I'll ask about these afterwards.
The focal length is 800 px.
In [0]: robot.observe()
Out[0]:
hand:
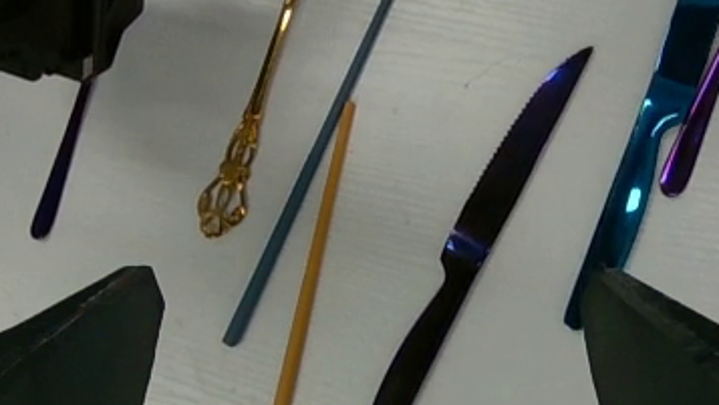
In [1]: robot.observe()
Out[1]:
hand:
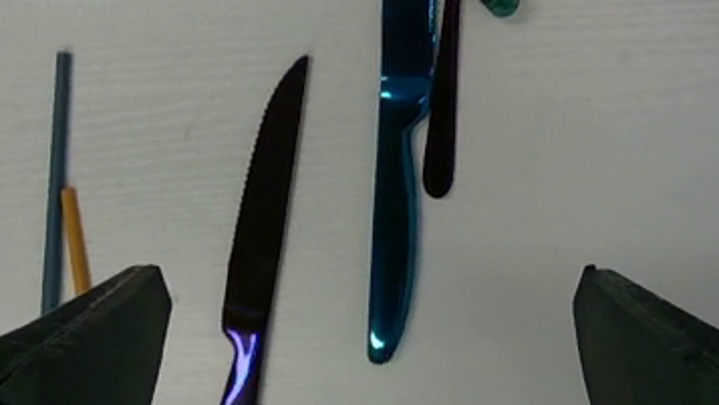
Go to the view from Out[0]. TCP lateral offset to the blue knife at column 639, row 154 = 11.7cm right
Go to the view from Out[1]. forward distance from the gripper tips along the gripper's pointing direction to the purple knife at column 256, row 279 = 9.4cm
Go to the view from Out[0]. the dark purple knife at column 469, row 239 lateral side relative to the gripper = Right
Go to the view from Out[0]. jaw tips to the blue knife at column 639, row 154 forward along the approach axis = 15.1cm
